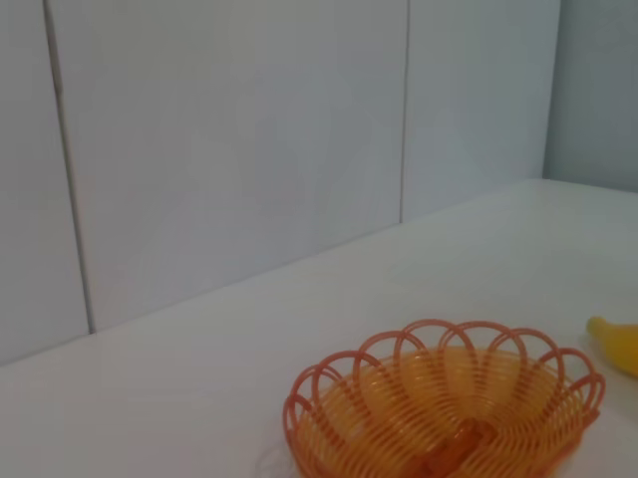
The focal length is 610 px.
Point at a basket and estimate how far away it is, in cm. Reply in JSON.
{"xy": [444, 408], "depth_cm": 34.6}
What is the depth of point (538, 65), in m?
0.863
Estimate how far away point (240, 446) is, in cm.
33.6
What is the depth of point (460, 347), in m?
0.371
